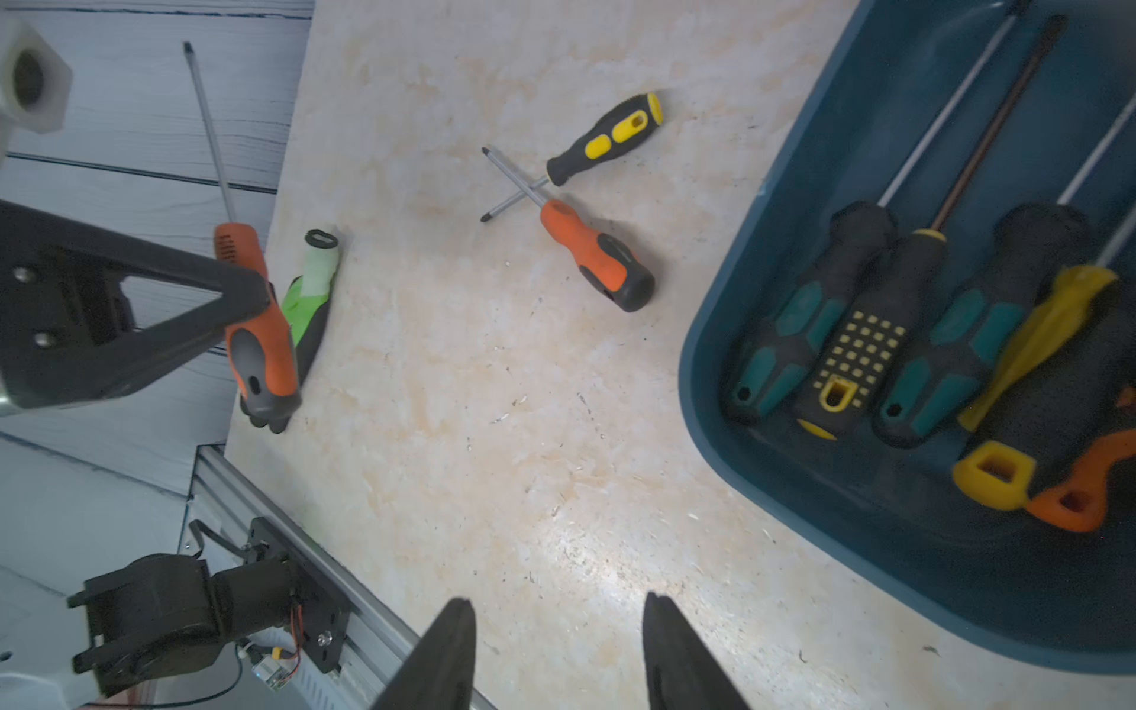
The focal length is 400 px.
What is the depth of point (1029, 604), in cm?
13.7
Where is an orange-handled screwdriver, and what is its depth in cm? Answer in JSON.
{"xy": [609, 264], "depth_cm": 23.8}
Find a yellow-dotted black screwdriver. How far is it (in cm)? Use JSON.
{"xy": [629, 124], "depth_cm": 24.6}
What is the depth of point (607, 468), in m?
0.261
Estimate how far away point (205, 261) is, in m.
0.168
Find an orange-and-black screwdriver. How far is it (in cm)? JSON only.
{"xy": [258, 341], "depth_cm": 18.1}
